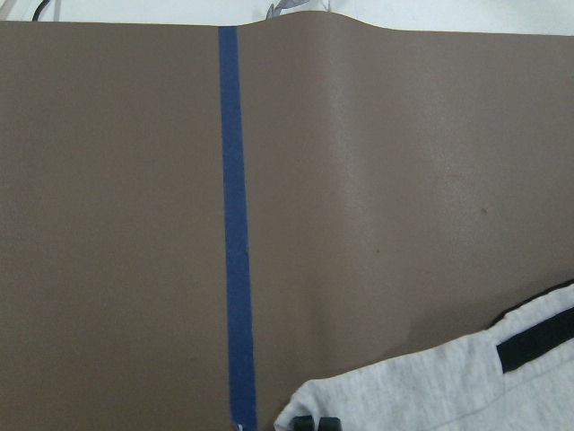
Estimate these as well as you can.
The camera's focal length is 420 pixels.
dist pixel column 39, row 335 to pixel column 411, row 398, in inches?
6 in
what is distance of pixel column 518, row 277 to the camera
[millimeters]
192 mm
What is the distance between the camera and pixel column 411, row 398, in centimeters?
16 cm
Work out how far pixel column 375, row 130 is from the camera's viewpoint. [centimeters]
21 cm
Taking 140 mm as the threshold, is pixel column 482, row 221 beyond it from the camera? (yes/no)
yes
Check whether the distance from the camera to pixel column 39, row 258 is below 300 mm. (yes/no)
yes
